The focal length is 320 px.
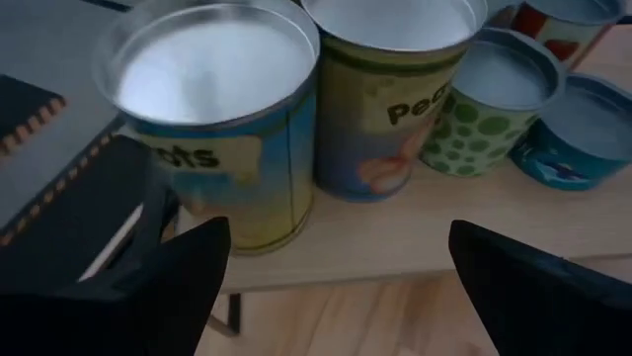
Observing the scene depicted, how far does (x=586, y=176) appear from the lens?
0.575 ft

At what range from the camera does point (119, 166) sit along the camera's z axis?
4.501 feet

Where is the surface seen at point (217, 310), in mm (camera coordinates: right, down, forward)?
(-91, 116, 287)

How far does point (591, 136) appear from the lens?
17.2cm

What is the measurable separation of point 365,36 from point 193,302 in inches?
3.72

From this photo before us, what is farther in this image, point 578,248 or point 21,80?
point 21,80

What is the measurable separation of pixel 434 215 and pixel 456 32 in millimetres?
100

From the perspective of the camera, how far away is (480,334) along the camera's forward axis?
11.00 inches

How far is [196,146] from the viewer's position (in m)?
0.094

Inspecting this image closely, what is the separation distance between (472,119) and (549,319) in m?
0.106

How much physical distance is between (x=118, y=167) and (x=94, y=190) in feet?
0.426

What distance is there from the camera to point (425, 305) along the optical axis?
292 millimetres

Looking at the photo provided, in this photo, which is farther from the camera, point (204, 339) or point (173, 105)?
point (204, 339)

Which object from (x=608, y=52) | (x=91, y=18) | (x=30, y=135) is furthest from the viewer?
(x=91, y=18)

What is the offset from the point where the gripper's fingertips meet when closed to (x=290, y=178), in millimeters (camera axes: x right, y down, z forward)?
(-20, -20, 11)

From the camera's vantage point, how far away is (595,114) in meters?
0.183

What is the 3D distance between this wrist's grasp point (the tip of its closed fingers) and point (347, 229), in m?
0.064

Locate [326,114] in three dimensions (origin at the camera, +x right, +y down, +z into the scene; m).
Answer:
(0.004, -0.029, 0.138)

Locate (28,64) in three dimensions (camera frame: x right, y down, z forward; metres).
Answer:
(-1.571, -0.628, 1.715)

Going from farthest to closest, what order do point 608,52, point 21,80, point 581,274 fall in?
point 21,80, point 608,52, point 581,274

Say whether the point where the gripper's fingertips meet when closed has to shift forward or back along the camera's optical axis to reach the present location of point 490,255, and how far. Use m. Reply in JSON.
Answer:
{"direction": "back", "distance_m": 0.023}

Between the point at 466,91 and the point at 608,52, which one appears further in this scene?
the point at 608,52

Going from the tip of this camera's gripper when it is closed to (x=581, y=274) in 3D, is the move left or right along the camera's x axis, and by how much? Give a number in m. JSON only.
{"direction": "right", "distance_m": 0.046}

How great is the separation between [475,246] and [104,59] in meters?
0.126

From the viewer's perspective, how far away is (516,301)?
0.078 metres

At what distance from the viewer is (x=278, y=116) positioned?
0.094 m

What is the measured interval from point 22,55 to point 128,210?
1.291m
